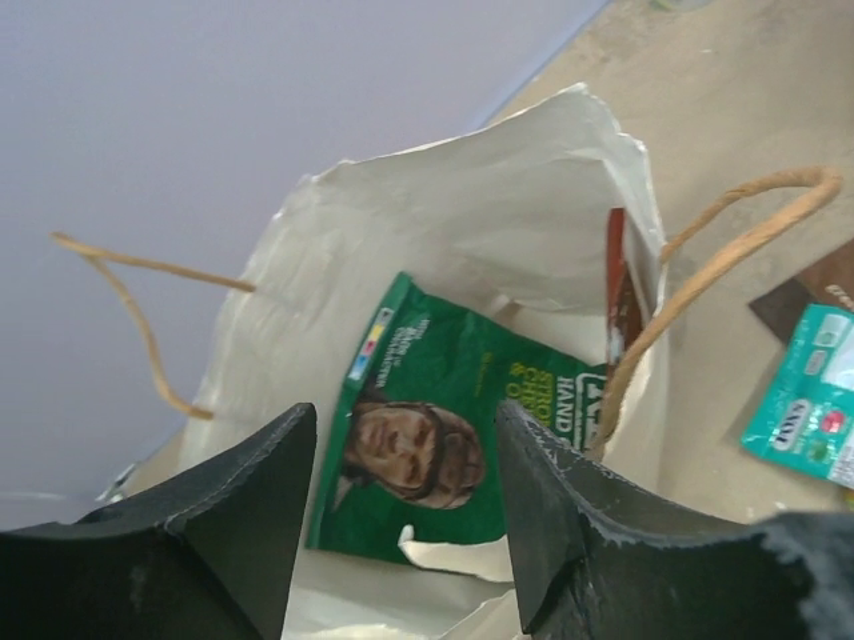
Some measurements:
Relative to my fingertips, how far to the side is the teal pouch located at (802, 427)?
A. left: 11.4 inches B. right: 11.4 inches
B. right: 11.4 inches
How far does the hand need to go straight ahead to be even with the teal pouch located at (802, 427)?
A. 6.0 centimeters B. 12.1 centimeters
B. 12.1 centimeters
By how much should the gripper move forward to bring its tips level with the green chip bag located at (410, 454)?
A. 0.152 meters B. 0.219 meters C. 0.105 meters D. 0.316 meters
C. 0.105 meters
